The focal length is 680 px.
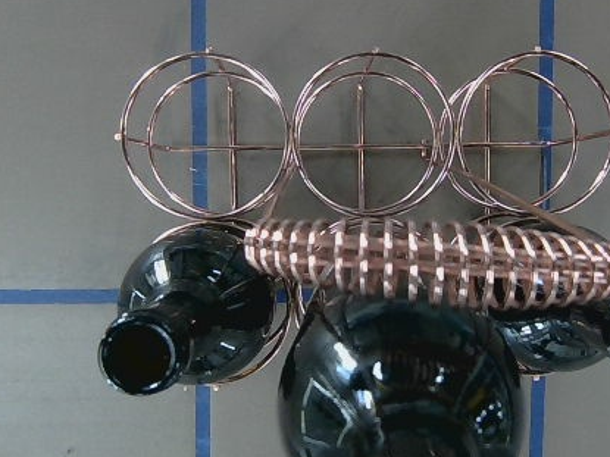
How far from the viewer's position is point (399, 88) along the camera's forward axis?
462 millimetres

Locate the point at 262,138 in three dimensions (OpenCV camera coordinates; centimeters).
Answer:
(-2.9, -6.1, 46.9)

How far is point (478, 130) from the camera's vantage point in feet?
1.514

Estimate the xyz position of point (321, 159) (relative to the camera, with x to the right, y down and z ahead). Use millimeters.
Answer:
(11, -47, 468)

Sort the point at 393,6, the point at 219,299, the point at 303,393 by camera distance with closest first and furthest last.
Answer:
the point at 303,393 < the point at 219,299 < the point at 393,6

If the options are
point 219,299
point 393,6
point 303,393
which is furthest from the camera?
point 393,6

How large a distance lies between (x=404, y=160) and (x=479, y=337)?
29.4 centimetres

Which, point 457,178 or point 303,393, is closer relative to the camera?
point 303,393

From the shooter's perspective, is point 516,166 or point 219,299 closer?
point 219,299

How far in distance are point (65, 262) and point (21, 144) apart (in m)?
0.084

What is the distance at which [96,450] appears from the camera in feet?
1.607

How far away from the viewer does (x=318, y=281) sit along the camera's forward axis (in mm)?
154

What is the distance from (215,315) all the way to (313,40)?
0.256m

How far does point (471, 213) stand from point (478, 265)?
32.8cm

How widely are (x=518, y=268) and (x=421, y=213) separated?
0.322m

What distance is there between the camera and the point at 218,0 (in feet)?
1.521

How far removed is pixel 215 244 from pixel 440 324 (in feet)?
0.501

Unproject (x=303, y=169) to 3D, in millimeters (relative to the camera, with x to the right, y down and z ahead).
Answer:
(-1, -39, 458)

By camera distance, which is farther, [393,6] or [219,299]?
[393,6]

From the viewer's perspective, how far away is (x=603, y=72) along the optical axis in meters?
0.455

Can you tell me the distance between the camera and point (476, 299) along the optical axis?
15.2 centimetres

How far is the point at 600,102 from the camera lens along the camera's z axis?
17.96 inches

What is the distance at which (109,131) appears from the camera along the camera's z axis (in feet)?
1.551
